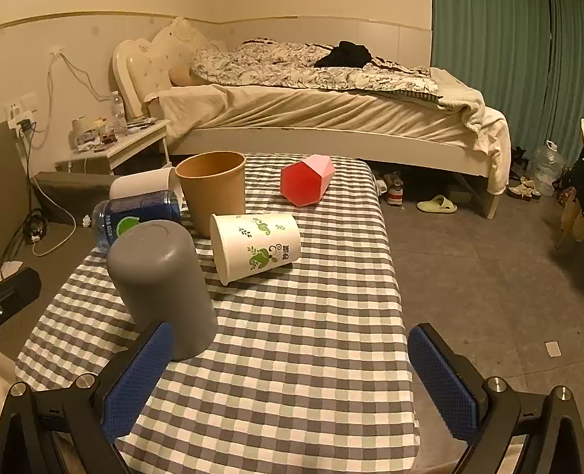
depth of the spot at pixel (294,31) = 215.1 centimeters
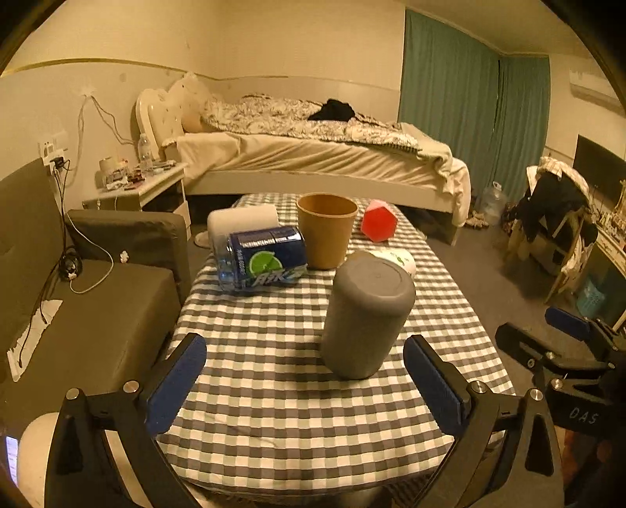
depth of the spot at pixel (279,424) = 16.9 centimeters
